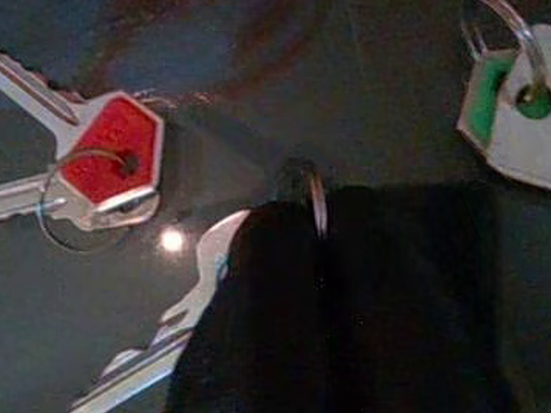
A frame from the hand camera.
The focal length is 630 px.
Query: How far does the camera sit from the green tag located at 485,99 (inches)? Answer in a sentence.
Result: Looking through the camera, the green tag located at 485,99 is about 4.3 in away.
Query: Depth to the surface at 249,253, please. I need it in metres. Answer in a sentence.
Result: The z-distance from the camera to the surface at 249,253 is 0.082 m.
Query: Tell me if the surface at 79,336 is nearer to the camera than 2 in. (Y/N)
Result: N
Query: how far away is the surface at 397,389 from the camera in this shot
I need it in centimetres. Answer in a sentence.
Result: In this image, the depth of the surface at 397,389 is roughly 6.2 cm.
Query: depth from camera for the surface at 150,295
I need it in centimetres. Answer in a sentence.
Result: Measured from the camera, the surface at 150,295 is 11.9 cm away.
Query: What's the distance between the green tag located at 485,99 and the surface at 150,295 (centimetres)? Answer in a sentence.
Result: As the crow flies, the green tag located at 485,99 to the surface at 150,295 is 7.1 cm.
